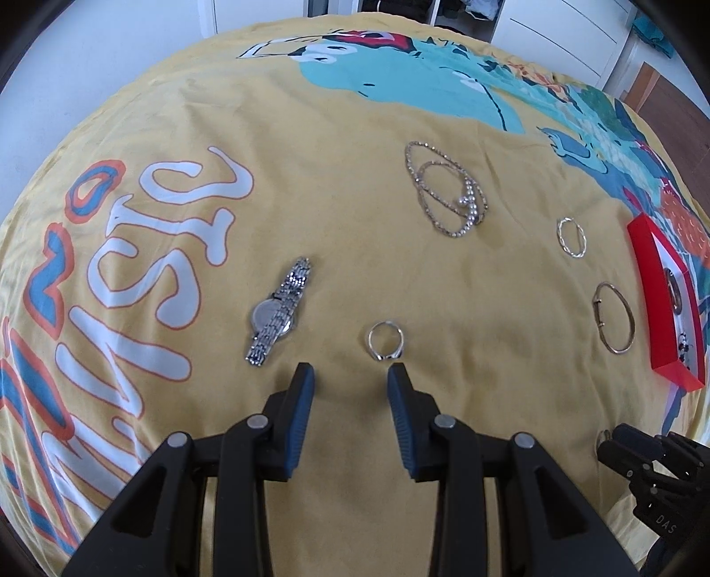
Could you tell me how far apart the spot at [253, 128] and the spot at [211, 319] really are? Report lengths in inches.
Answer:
6.8 inches.
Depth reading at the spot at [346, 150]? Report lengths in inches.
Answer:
7.5 inches.
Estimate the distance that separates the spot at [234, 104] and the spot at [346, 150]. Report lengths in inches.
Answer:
5.7 inches.
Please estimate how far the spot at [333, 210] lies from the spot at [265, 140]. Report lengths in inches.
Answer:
3.8 inches.
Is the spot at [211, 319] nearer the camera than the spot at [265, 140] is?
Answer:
Yes.
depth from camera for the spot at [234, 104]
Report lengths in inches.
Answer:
8.2 inches.
